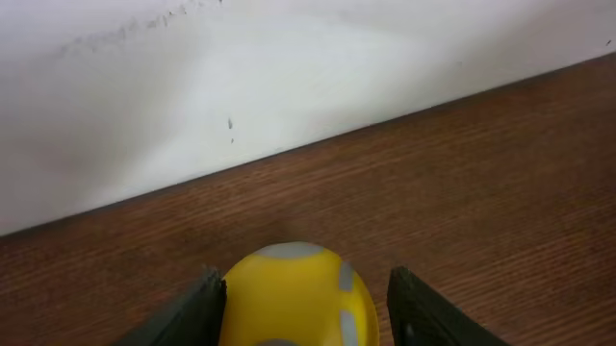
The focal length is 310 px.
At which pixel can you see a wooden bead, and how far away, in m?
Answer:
not in the image
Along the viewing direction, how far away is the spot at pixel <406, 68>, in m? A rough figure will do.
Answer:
~0.15 m
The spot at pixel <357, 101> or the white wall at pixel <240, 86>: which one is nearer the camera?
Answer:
the white wall at pixel <240, 86>
